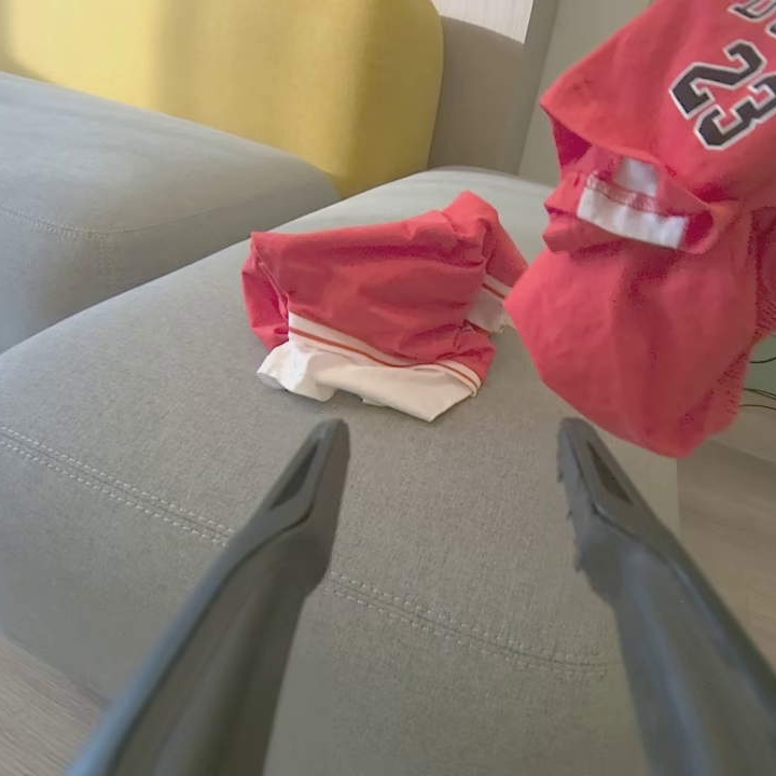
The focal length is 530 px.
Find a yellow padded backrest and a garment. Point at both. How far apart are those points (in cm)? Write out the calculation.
Yellow padded backrest: pixel (304, 73), depth ≈ 93.7 cm
Garment: pixel (371, 298), depth ≈ 37.0 cm
Difference across the image ≈ 53.1 cm
Depth difference = 93.7 − 37.0 = 56.7 cm
Straight-line distance = √(difference across the image² + depth difference²) = √(53.1² + 56.7²) = 77.7 cm
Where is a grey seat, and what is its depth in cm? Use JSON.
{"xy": [118, 443], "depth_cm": 33.0}
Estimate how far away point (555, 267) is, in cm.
23.3
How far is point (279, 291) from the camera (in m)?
0.384
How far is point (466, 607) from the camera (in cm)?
28.9
